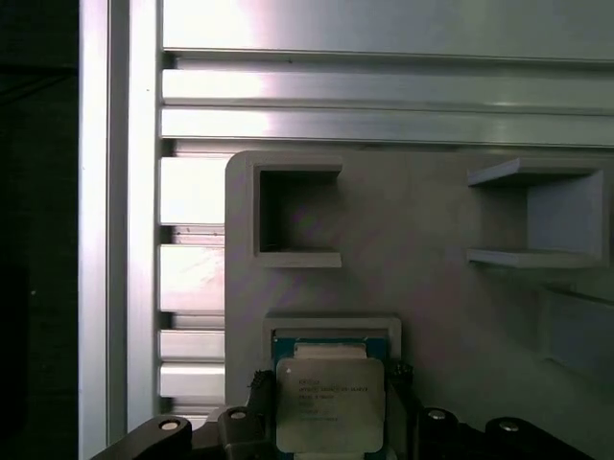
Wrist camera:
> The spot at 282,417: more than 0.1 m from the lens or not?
Yes.
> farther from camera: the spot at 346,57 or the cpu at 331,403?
The spot at 346,57.
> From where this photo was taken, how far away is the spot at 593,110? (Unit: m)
0.177 m.
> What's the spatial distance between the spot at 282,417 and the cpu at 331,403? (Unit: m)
0.020 m.
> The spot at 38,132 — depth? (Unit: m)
0.996 m.
